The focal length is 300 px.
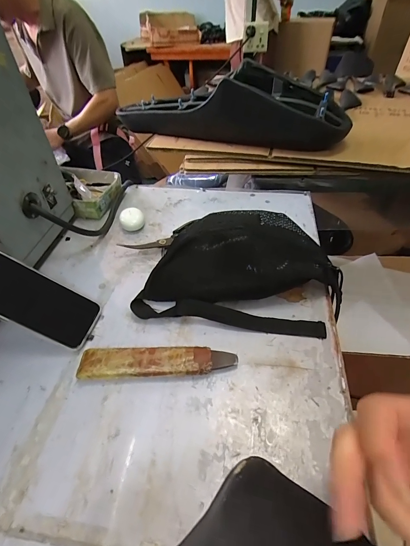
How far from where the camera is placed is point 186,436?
0.314m

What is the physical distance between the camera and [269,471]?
20.3 cm

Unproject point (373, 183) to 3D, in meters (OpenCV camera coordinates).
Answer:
(0.376, -0.201, 0.657)

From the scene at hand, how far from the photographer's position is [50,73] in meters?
1.213

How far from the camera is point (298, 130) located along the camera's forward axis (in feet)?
2.044

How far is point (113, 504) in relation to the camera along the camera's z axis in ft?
0.905

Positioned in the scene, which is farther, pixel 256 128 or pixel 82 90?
pixel 82 90

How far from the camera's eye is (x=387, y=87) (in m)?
0.903

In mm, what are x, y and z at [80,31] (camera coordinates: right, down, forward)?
(-459, -891, 1084)

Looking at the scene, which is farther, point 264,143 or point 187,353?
point 264,143

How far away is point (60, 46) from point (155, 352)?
4.301 ft

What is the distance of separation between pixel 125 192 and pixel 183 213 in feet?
0.534

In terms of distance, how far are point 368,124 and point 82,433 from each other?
2.849 feet

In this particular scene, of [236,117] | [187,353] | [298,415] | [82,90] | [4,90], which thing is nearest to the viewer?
[298,415]

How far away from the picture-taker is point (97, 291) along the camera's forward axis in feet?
1.516

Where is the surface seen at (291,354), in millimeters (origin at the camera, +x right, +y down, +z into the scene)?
(109, 102, 374)

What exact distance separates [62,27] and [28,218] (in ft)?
3.448

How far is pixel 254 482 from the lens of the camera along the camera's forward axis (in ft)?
0.637

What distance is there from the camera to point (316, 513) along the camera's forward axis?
19.2 cm

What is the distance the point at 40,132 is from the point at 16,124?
0.164 feet

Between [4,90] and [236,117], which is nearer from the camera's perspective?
[4,90]

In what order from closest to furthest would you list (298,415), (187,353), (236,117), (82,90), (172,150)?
(298,415), (187,353), (236,117), (172,150), (82,90)

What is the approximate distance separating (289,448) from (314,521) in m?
0.121
